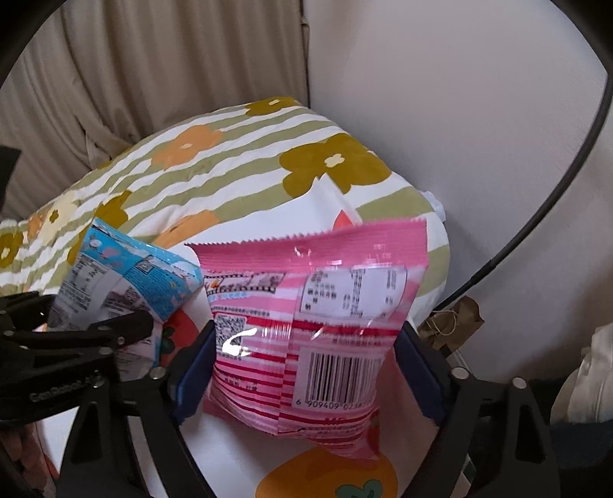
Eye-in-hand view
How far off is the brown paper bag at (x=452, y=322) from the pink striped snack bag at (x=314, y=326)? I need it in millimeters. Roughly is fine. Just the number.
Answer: 590
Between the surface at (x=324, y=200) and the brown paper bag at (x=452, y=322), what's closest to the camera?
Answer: surface at (x=324, y=200)
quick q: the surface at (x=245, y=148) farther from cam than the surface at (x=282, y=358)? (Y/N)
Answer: Y.
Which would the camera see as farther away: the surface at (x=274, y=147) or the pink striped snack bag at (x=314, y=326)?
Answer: surface at (x=274, y=147)
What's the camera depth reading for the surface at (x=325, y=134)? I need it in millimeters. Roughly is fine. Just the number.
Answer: 584
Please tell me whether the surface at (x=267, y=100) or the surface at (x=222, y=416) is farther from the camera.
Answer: surface at (x=267, y=100)
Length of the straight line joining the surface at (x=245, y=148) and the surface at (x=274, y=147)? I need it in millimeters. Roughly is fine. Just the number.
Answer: 84
